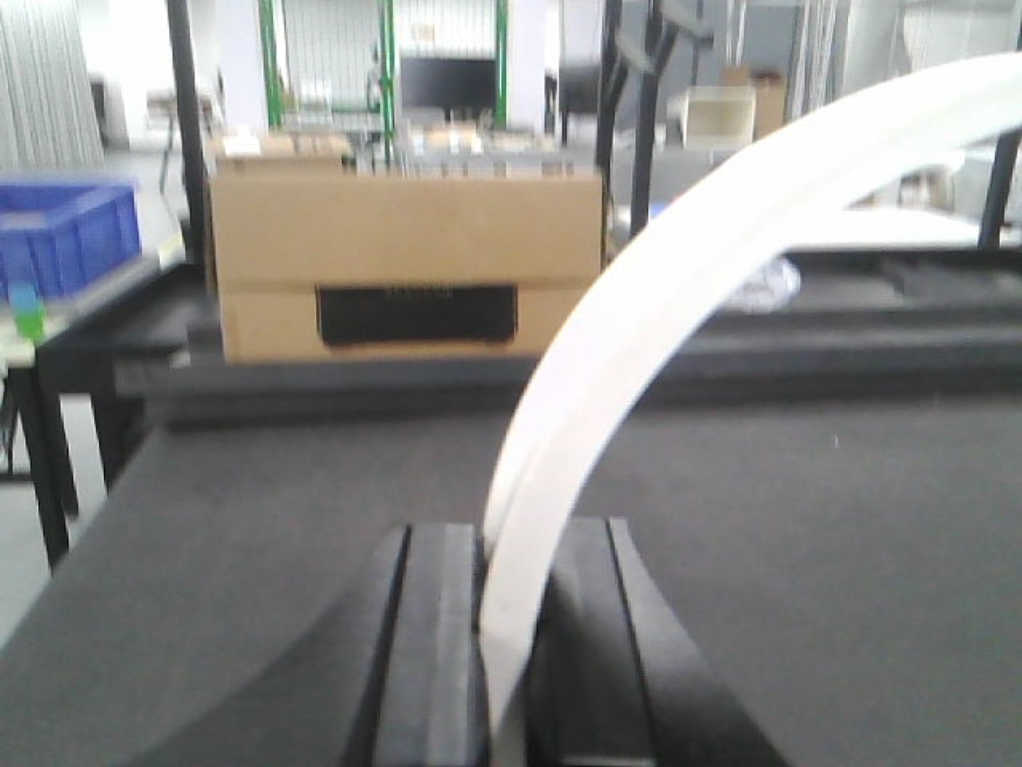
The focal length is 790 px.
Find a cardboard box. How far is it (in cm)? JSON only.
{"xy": [293, 230], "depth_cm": 91.6}
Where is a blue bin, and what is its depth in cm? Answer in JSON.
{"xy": [69, 232], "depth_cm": 141.5}
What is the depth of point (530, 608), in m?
0.087
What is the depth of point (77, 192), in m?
1.619
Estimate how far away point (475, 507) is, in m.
0.789
